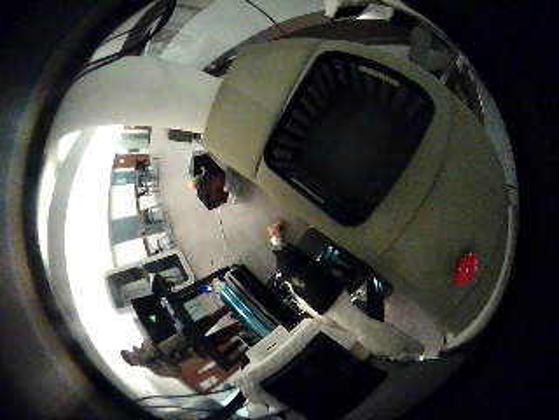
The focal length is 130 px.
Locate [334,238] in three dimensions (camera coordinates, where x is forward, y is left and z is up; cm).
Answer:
(41.5, -19.0, -11.1)

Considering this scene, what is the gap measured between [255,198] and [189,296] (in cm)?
138.3

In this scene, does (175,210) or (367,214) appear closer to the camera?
(367,214)

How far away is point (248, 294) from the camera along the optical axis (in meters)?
0.26

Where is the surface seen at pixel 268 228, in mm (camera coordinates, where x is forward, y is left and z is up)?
(1093, 86, -187)

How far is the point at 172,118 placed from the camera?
0.70 m

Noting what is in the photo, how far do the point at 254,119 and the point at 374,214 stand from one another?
1.937 feet

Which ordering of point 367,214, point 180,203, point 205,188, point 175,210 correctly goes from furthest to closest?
point 175,210 → point 180,203 → point 205,188 → point 367,214

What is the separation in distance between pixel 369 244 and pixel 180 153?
10.342 ft

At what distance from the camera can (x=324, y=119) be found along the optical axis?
0.36m

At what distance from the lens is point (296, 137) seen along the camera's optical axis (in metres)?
0.38

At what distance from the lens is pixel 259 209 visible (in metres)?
1.18

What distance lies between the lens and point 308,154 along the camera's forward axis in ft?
1.34

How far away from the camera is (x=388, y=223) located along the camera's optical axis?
312 millimetres

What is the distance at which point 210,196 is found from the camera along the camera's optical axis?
103.1 centimetres

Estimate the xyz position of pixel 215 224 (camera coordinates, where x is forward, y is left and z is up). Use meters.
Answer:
(1.647, 0.843, -0.251)

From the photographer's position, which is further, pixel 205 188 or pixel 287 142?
pixel 205 188

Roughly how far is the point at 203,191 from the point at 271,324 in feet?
3.91

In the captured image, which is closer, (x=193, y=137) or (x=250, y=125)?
(x=250, y=125)

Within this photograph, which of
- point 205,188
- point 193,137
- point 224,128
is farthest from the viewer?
point 193,137

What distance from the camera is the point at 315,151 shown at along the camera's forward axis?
1.287 feet

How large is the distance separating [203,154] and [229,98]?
2.438 ft

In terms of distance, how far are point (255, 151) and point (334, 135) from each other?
0.32 m
